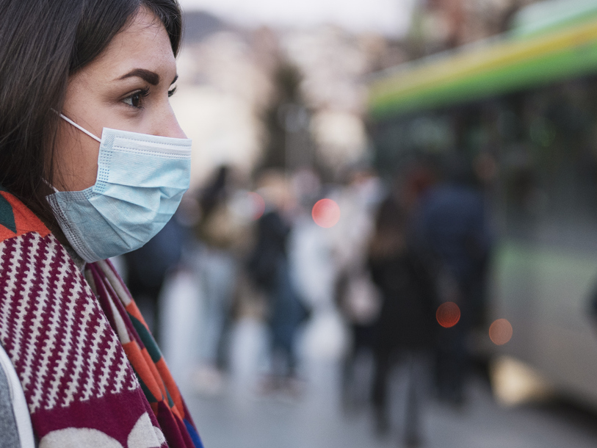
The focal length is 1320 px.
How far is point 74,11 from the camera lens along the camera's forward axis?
1528 mm

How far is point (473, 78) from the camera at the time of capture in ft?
45.0

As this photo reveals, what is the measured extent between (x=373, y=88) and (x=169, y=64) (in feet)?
54.8

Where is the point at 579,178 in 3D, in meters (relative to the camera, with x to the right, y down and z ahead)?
(2.26, -0.37, 10.83)

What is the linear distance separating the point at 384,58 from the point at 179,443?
42062mm

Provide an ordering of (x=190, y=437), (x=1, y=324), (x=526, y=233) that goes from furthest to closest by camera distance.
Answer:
1. (x=526, y=233)
2. (x=190, y=437)
3. (x=1, y=324)

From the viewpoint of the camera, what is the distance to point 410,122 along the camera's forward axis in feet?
53.4

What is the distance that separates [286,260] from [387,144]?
226 inches

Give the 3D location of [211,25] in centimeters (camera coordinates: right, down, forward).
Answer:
(-126, -286, 1910)

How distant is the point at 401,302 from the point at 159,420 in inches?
316

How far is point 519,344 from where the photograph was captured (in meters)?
11.8

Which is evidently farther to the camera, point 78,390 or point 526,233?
point 526,233

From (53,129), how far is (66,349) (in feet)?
0.96

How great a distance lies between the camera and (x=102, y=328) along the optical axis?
1.49 m

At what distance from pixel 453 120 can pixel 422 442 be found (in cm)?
565

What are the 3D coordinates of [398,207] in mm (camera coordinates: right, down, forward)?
(733, -121, 9839)

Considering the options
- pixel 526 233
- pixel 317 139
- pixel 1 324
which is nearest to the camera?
pixel 1 324

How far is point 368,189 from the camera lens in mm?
12602

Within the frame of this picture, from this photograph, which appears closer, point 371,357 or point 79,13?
point 79,13

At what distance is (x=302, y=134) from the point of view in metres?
44.2

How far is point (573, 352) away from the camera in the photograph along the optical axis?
34.1 feet

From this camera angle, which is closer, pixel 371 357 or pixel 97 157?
pixel 97 157

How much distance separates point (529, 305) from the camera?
11.6m
